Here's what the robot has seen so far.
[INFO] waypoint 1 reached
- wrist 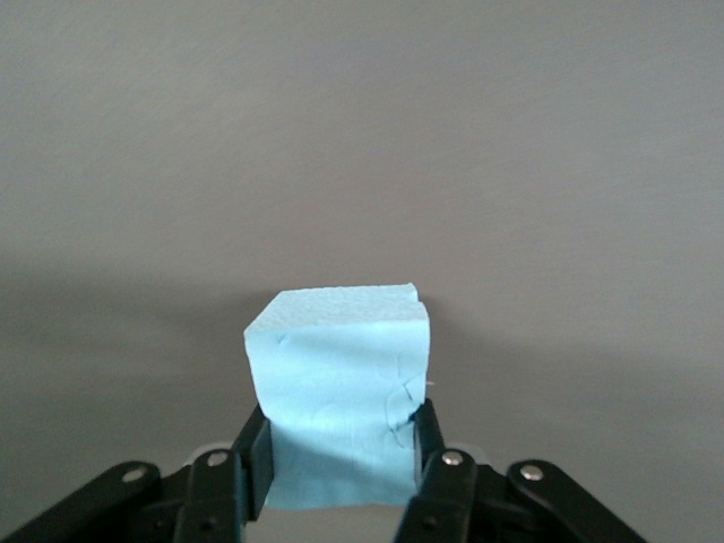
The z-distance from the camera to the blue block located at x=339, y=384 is 5.0 inches.
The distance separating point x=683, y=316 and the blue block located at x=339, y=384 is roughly 7.6 inches.
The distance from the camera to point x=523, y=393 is 8.7 inches.
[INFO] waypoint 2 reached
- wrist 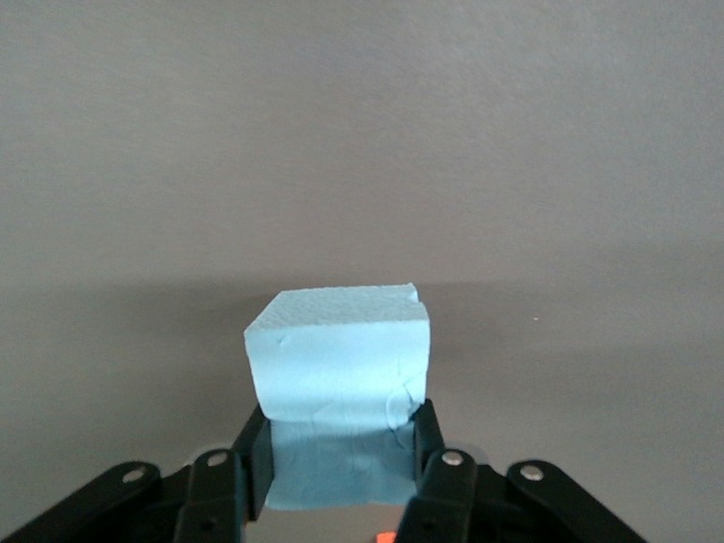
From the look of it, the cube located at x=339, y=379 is 5.4 inches from the camera.
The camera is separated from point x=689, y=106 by 9.4 inches.
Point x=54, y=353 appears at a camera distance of 10.4 inches.
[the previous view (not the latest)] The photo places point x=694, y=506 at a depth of 9.2 inches.
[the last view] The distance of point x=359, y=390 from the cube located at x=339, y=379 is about 0.3 inches.
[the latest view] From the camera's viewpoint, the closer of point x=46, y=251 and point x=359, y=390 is point x=359, y=390.
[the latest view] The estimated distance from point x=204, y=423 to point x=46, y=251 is 5.4 inches.
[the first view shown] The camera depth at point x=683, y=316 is 8.6 inches.
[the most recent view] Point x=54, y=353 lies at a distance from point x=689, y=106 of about 15.5 inches.
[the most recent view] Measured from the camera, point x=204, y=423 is 10.9 inches away.
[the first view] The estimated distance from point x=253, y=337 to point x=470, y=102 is 5.9 inches.
